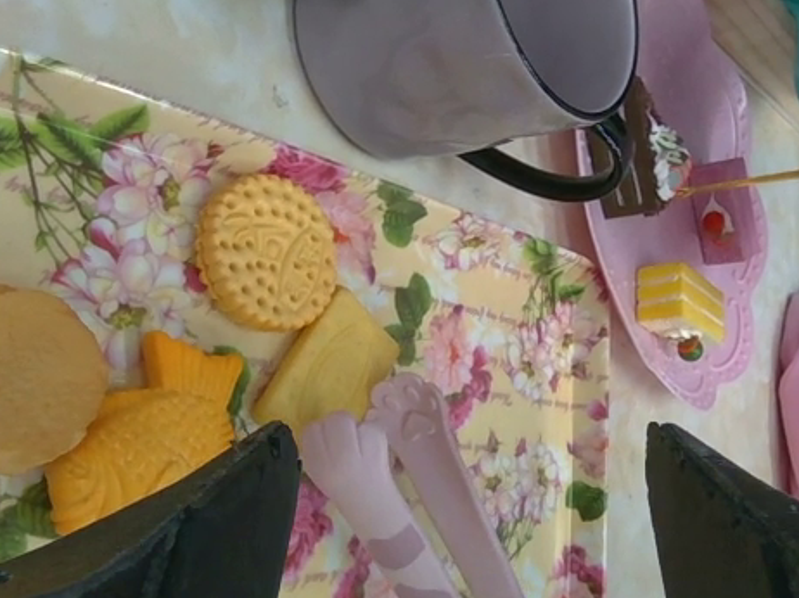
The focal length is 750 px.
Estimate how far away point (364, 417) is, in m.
0.251
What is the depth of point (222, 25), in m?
0.232
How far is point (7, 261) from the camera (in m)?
0.180
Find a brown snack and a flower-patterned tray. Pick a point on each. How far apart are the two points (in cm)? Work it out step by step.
Brown snack: pixel (267, 241), depth ≈ 22.5 cm
Flower-patterned tray: pixel (47, 173), depth ≈ 18.8 cm
Difference in the image plane ≈ 4.8 cm
Depth difference = 22.5 − 18.8 = 3.7 cm
Straight-line distance = √(difference in the image plane² + depth difference²) = √(4.8² + 3.7²) = 6.1 cm
